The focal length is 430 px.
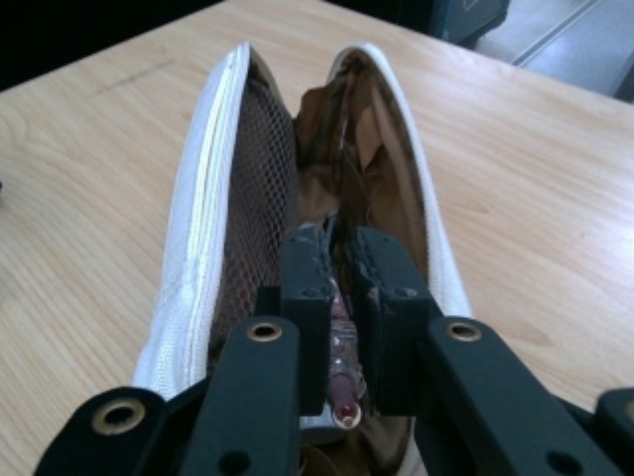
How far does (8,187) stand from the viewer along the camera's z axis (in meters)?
0.300

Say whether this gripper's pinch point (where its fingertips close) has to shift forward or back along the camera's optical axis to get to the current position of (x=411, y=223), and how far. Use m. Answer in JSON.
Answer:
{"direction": "forward", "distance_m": 0.024}

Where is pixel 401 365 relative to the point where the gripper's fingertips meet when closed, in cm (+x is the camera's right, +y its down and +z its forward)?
(1.0, 1.7, -3.4)

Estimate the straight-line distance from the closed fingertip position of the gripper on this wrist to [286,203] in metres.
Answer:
0.101

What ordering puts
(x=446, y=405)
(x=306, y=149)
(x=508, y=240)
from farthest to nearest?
(x=306, y=149), (x=508, y=240), (x=446, y=405)

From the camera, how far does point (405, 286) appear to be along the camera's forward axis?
0.261 feet

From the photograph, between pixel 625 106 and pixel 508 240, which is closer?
pixel 508 240

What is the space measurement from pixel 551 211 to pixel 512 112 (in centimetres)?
11.0

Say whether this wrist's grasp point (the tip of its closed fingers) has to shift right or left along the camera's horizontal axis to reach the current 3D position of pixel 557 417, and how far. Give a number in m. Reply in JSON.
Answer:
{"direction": "right", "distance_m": 0.025}

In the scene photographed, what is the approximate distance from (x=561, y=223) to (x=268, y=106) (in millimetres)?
192

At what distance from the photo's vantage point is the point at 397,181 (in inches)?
6.36

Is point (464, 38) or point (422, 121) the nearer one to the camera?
point (422, 121)

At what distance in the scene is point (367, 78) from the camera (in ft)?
0.677

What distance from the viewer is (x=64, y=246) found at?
26.3 centimetres

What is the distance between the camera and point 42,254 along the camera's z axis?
0.850 ft

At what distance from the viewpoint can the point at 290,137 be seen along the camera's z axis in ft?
0.773

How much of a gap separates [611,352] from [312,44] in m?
0.363

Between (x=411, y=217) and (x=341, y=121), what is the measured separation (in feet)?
0.445

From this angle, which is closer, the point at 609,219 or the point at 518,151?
the point at 609,219

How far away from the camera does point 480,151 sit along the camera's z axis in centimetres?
31.6

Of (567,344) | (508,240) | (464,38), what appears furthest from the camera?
(464,38)

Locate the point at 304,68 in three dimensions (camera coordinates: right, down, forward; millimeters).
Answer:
(-12, -158, 400)

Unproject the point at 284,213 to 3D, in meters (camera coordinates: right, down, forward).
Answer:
(-0.016, -0.012, 0.205)

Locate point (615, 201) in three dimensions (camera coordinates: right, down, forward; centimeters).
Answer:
(19.1, -2.4, 28.2)

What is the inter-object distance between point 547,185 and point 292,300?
0.271m

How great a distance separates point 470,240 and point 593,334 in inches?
3.07

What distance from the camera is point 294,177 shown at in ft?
0.739
